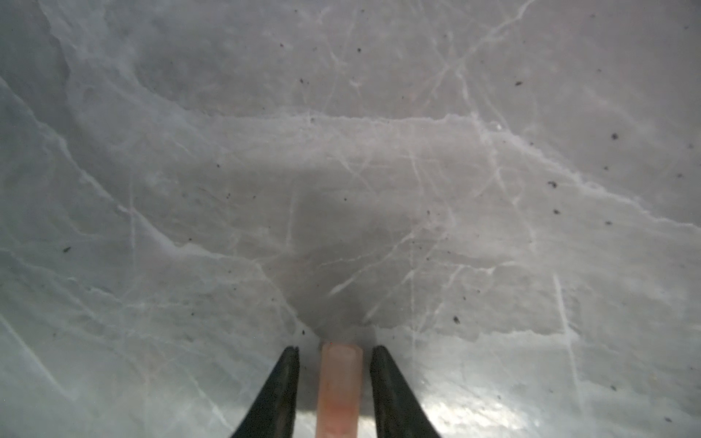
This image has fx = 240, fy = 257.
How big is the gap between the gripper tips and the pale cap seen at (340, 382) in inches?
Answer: 0.3 inches
